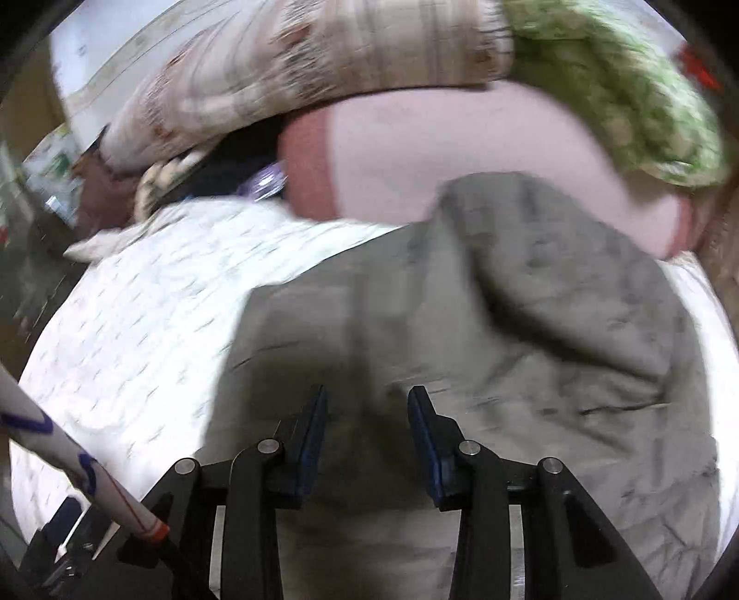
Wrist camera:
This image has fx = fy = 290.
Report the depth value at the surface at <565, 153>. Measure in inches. around 11.3 inches
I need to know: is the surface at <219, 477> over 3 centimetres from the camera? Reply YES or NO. YES
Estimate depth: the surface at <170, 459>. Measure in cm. around 23.2 centimetres
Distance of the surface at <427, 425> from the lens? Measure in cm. around 8.8 centimetres
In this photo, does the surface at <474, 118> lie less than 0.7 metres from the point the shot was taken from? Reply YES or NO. YES
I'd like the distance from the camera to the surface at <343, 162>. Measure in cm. around 36.3 centimetres
